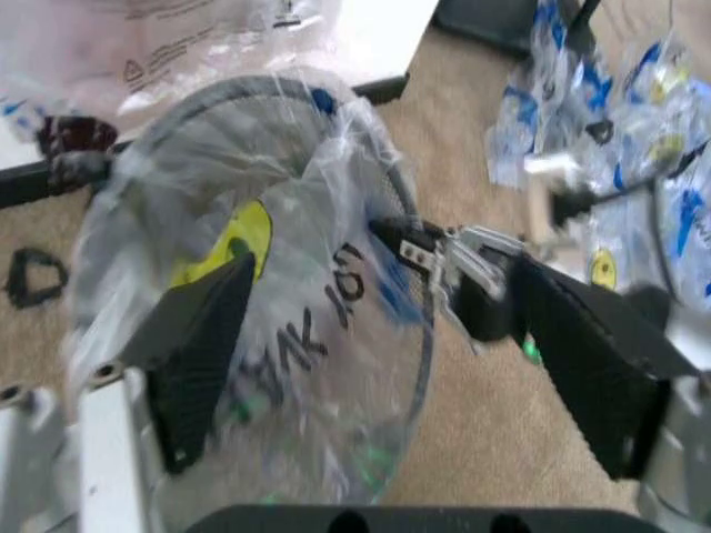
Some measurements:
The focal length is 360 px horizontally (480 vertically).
Would you say pixel 418,249 is behind pixel 549,470, depth-wise, from the camera's view?
A: Yes
B: No
Answer: B: No
distance camera pixel 93,114
A: 13 inches
B: 8 inches
Answer: A: 13 inches
Find the distance between pixel 370,44 and the camera.
A: 127 inches
B: 58 inches
C: 27 inches
Answer: C: 27 inches
I'd like the distance from the camera to pixel 517,109.
A: 34 inches
B: 21 inches
Answer: A: 34 inches
Give an estimate of the distance between pixel 93,114 and pixel 517,109.
A: 111 inches
B: 33 inches
C: 18 inches
D: 60 inches
Answer: B: 33 inches
For this image, determine the depth of pixel 640,137.
A: 37 inches
B: 80 inches
C: 118 inches
D: 54 inches
Answer: A: 37 inches
